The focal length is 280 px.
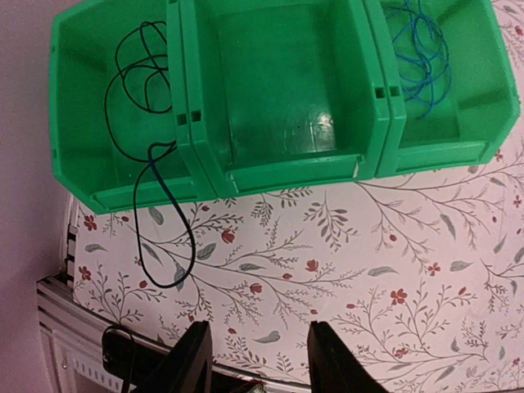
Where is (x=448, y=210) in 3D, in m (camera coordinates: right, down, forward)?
(0.185, 0.017, 0.231)

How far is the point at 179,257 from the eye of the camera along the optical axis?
25.7cm

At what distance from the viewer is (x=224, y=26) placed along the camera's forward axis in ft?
0.738

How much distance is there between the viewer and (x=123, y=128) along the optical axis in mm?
246

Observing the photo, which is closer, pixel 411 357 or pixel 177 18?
pixel 177 18

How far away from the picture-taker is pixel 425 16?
0.207m

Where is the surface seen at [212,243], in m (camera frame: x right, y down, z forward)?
(-0.044, 0.046, 0.253)

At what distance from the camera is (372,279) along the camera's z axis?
0.244 meters

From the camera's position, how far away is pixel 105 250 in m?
0.265

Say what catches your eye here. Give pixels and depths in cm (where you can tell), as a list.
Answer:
- bin (278,168): 19.5 cm
- blue cable (421,57)

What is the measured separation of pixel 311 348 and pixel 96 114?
0.251 meters

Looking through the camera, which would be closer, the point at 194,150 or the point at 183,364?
the point at 183,364

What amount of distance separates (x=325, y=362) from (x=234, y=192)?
0.491 feet

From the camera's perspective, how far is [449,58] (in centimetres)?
20.6

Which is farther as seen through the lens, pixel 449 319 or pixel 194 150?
pixel 449 319

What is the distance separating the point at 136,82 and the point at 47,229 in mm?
232

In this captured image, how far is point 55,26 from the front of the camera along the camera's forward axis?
6.38 inches

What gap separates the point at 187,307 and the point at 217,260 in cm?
6.4
